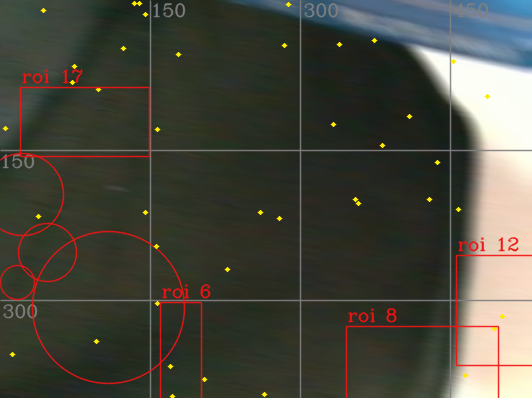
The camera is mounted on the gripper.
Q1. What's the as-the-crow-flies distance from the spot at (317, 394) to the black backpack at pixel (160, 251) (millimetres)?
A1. roughly 89 mm

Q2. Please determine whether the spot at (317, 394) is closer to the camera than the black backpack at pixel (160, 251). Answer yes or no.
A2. yes

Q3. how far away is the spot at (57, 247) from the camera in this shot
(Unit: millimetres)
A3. Its depth is about 240 mm.

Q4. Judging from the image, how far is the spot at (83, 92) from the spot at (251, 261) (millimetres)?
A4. Roughly 105 mm in a straight line.

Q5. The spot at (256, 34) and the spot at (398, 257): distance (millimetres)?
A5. The distance is about 136 mm.

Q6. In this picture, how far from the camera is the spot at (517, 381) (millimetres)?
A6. 293 mm or so.

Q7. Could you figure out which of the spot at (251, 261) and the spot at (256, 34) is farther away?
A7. The spot at (256, 34) is more distant.

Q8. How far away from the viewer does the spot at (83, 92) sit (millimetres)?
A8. 266 mm or so.

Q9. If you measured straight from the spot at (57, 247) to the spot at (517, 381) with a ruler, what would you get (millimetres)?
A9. Approximately 237 mm.

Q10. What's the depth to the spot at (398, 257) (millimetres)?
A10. 240 mm.

